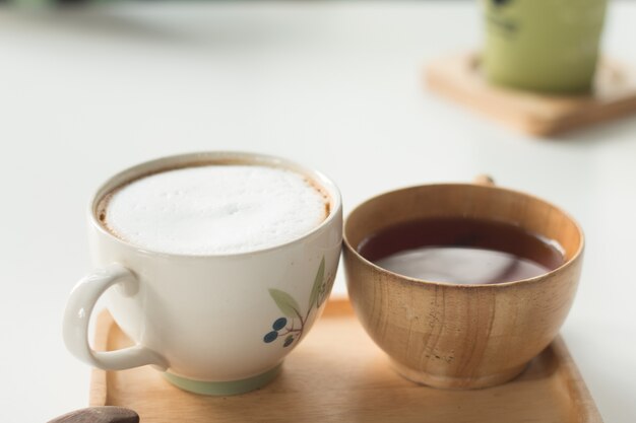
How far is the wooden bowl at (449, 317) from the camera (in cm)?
59.1
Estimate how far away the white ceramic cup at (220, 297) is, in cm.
57.7
